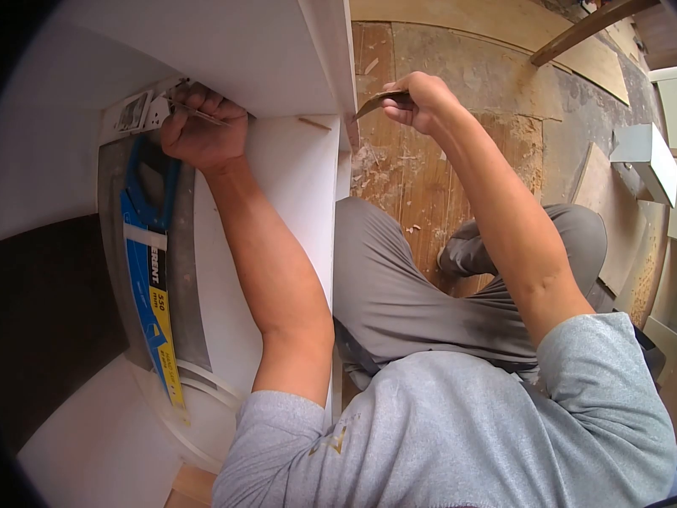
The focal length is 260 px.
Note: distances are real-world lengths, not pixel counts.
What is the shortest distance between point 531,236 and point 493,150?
118 mm

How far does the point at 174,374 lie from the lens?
44.2 centimetres

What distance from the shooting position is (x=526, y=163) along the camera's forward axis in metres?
0.673

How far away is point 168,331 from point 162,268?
13.0 cm

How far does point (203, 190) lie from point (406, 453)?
17.10 inches

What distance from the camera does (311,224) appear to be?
35.4 cm

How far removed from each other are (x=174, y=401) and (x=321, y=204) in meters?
0.576

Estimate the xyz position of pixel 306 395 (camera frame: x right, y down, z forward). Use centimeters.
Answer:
(-3.8, 15.4, 25.4)

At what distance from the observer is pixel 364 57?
25.74 inches

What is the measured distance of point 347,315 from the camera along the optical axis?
47.7 centimetres

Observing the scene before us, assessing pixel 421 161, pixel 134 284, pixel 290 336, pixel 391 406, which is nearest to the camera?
pixel 391 406

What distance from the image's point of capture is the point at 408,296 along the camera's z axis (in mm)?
446

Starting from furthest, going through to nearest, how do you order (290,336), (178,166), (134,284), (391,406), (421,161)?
(421,161), (134,284), (178,166), (290,336), (391,406)

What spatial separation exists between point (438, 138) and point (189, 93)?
31.1 cm

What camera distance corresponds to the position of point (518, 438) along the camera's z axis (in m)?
0.145

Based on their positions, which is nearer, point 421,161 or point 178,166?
point 178,166

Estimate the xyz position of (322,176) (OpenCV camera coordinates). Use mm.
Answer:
(-22, -105, 344)

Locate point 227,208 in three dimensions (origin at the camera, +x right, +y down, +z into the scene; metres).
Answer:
(-0.144, -0.059, 0.312)

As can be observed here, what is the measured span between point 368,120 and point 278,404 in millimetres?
742

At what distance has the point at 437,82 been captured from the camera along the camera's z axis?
11.41 inches

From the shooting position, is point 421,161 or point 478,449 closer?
point 478,449

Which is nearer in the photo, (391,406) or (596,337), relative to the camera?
(596,337)

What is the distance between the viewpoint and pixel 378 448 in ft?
0.647
